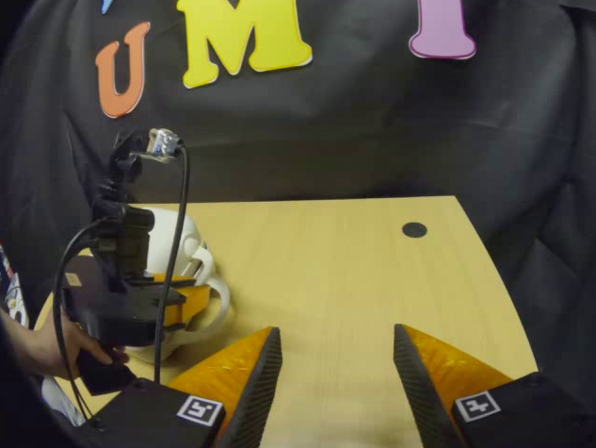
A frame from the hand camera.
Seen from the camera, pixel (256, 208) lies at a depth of 33.8 in.
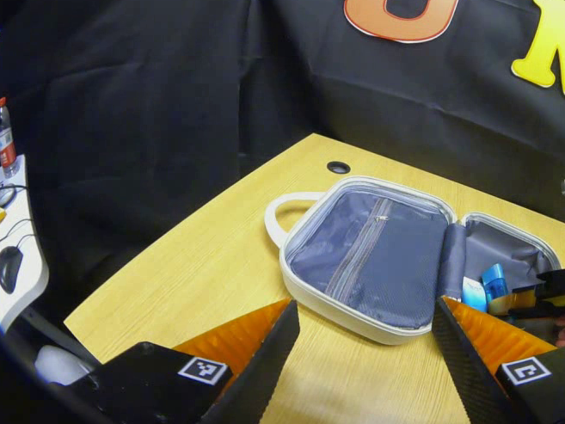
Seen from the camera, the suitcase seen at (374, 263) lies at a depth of 12.5 in.
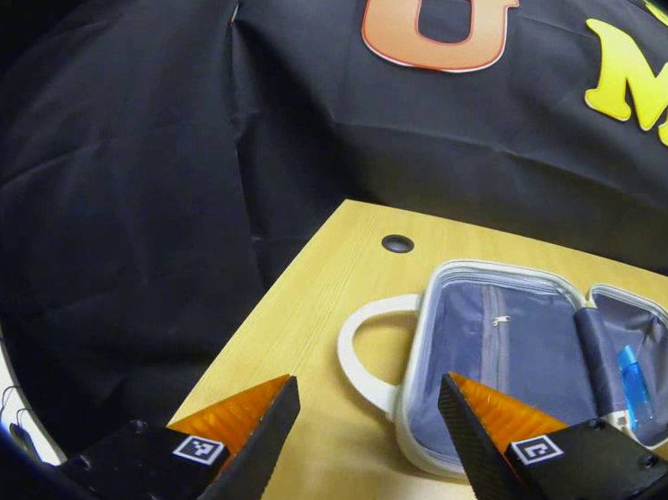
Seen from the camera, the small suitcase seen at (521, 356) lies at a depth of 8.2 in.
